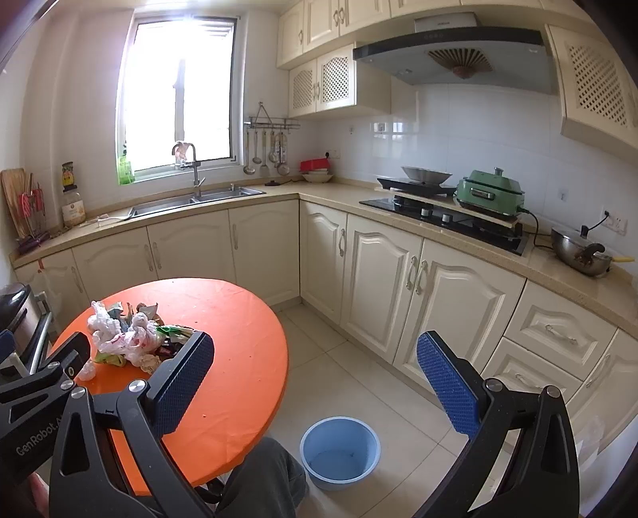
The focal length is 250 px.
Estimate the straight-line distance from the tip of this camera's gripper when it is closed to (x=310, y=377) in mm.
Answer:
1104

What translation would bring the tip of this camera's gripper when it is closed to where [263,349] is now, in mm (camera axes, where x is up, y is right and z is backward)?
(-108, -85, -256)

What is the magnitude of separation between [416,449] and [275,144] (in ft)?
6.29

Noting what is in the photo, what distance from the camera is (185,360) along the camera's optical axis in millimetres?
82

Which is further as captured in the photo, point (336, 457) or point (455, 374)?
point (336, 457)

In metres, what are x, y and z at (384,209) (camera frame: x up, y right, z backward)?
(0.216, 0.286, -0.958)

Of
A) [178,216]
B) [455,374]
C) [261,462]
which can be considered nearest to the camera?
[455,374]

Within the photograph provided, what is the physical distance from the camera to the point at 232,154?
4.967ft

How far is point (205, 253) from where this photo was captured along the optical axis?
1.15 metres

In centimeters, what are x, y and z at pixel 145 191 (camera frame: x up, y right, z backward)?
(44.6, -105.2, -122.9)

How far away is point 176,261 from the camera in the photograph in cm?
106.6

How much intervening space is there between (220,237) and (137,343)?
93.4cm

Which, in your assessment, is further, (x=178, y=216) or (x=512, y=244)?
(x=178, y=216)

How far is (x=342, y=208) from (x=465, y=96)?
0.86m

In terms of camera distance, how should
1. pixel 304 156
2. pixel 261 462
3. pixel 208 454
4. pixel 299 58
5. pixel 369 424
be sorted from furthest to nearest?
pixel 304 156 → pixel 299 58 → pixel 369 424 → pixel 261 462 → pixel 208 454

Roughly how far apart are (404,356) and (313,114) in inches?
58.25

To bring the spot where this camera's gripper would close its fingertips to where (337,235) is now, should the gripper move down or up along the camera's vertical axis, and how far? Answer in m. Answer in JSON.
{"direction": "up", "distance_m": 0.163}

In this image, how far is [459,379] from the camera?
0.07 metres

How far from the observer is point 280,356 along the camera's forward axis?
14.59 inches

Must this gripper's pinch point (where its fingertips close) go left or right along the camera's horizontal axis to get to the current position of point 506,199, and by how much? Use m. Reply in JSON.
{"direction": "right", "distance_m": 0.598}

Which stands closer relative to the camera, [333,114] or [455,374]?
[455,374]

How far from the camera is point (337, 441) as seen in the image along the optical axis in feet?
2.30

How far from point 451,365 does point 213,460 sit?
11.13 inches

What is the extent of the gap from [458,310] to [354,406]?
1.986 ft

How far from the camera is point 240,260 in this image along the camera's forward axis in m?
1.27

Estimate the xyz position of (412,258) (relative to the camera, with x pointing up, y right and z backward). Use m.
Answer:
(0.013, 0.357, -0.845)

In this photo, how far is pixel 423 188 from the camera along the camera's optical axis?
0.86 metres
